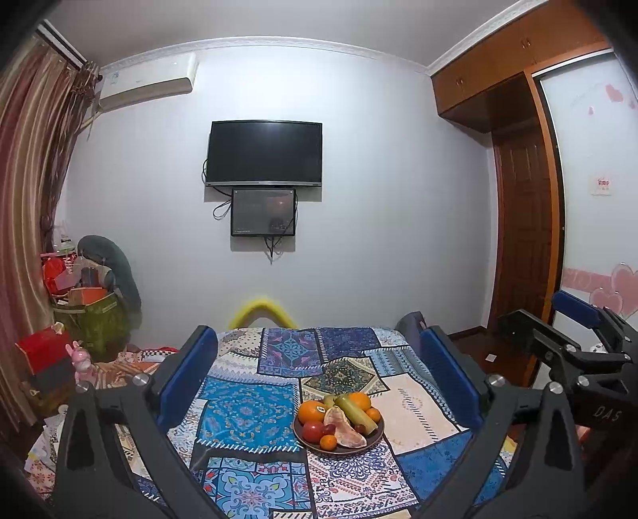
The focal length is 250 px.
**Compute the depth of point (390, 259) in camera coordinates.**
about 1.712 m

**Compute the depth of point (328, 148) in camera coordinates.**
about 1.535 m

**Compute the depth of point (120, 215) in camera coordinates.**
about 1.257 m

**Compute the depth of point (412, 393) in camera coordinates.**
about 0.545 m

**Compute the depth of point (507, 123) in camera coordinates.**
about 1.437 m

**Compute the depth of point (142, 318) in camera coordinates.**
about 1.363 m

